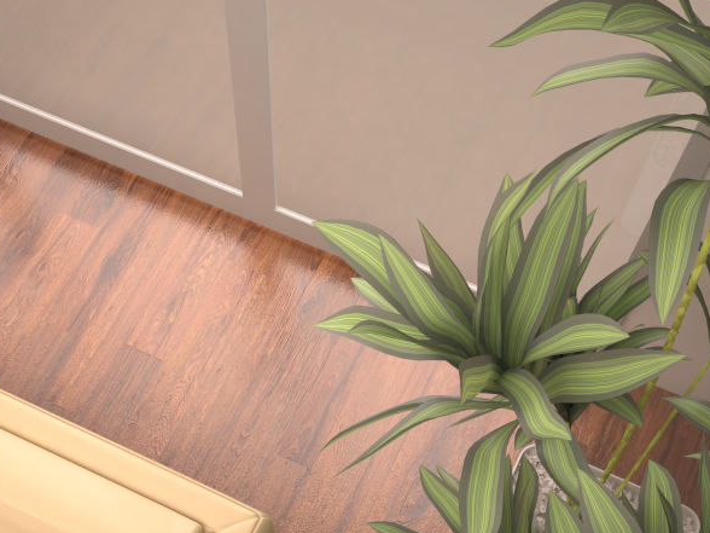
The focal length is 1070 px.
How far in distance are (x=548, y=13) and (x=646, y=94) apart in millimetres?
509

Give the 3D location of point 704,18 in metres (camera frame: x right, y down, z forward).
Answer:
(0.59, -0.41, 1.93)

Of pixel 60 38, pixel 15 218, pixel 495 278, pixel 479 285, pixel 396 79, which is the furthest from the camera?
pixel 15 218

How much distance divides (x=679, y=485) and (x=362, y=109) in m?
1.25

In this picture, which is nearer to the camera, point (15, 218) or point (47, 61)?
point (47, 61)

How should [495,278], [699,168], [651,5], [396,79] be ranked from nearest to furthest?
[651,5], [495,278], [699,168], [396,79]

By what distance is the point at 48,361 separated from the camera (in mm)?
2871

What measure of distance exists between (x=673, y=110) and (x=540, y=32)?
0.89 metres

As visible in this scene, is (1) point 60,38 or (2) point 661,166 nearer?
(2) point 661,166

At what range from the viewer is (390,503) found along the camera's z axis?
2697 millimetres

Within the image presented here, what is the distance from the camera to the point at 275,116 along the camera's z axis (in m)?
2.68

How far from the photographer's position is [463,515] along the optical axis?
4.67 ft

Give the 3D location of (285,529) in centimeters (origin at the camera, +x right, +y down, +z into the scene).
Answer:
(-17, 67, 265)

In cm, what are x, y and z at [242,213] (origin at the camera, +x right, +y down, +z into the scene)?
(-33, -15, 310)

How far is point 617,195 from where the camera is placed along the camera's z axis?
2371 mm

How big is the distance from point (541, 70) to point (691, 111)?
0.96 feet

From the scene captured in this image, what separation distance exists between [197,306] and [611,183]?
1204mm

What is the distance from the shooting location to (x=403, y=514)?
8.80ft

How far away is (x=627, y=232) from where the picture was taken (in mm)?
2454

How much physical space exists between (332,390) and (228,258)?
1.68ft

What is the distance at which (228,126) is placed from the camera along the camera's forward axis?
9.17ft

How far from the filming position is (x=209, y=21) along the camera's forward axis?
2500 millimetres
